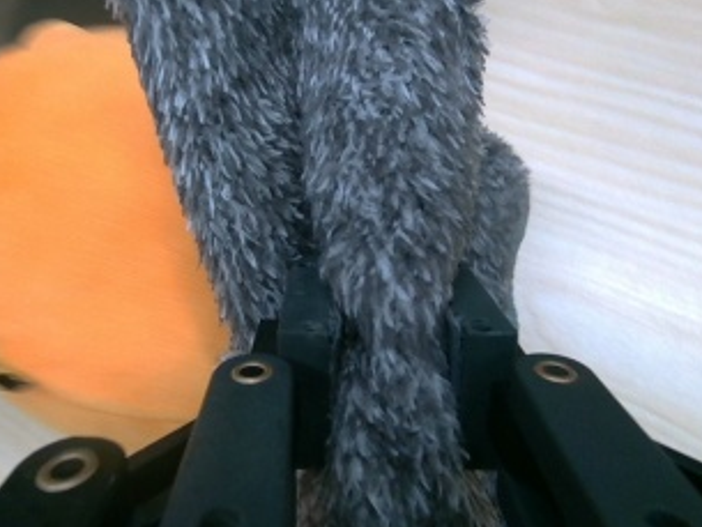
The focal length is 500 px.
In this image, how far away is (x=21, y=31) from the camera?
262 mm

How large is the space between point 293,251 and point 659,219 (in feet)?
0.566

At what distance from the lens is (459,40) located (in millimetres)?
88

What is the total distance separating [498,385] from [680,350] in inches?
5.62

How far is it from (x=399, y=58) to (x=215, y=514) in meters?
0.074

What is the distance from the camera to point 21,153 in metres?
0.104

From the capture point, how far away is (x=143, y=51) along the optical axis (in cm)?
8.6

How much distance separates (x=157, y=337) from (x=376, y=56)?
66 millimetres

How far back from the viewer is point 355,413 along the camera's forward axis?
2.92 inches

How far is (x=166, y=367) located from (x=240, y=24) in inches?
2.56

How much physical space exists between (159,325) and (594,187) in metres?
0.183

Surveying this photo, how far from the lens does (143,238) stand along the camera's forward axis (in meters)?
0.103

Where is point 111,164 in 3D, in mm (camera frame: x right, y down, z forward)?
(-52, -22, 107)

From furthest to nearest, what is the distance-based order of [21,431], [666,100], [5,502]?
[666,100] → [21,431] → [5,502]

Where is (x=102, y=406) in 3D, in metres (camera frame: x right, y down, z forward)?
(-0.046, 0.027, 0.091)

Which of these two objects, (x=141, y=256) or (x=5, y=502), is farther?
(x=141, y=256)

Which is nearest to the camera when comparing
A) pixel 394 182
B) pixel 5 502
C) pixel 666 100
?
pixel 5 502

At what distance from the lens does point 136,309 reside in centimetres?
9.6

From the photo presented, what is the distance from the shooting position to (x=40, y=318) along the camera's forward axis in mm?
94

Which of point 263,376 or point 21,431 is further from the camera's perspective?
point 21,431

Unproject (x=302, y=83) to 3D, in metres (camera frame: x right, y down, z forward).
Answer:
(-0.009, -0.033, 0.092)

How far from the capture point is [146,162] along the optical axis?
0.355ft
